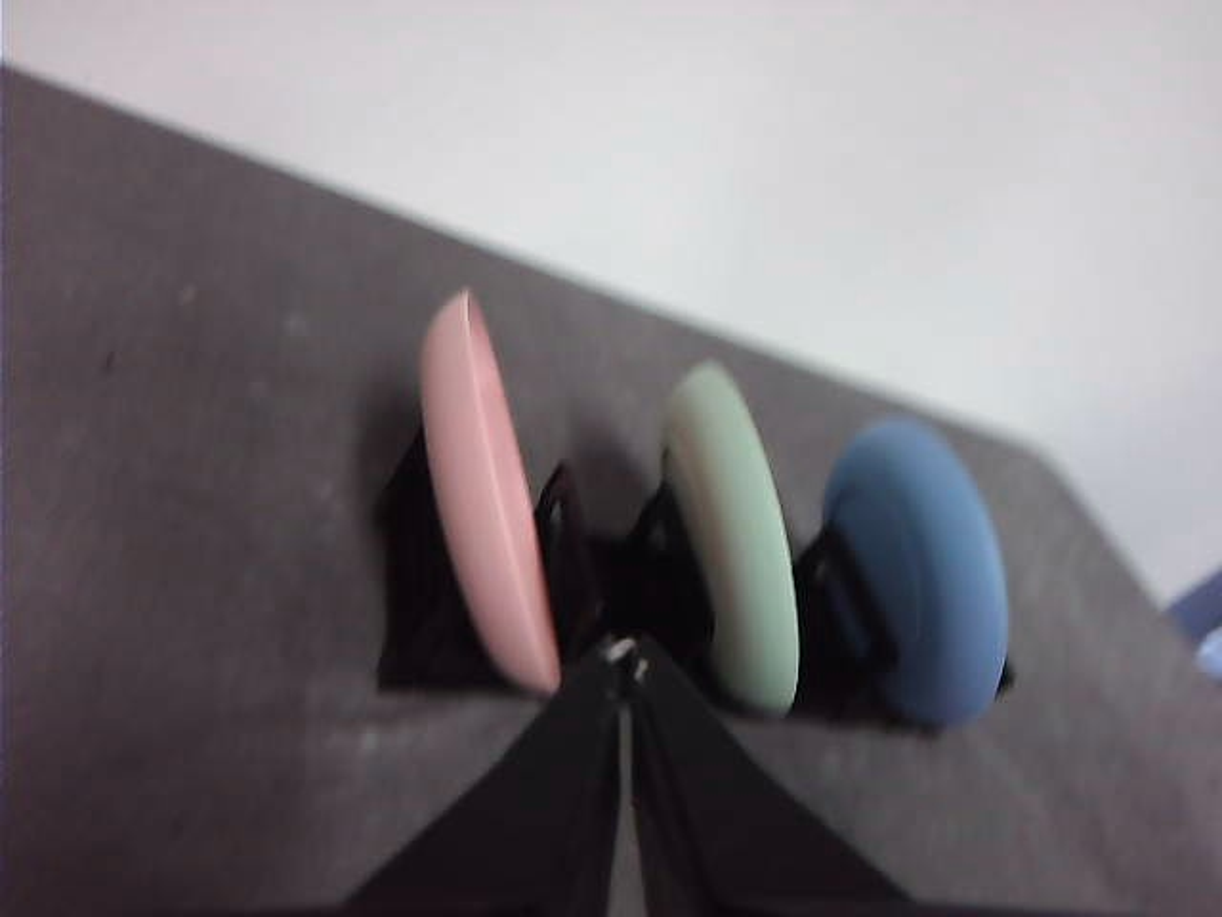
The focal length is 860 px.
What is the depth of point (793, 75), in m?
0.714
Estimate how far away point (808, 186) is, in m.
0.792
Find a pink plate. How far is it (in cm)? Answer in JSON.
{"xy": [478, 469], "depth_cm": 33.4}
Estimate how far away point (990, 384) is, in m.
1.033
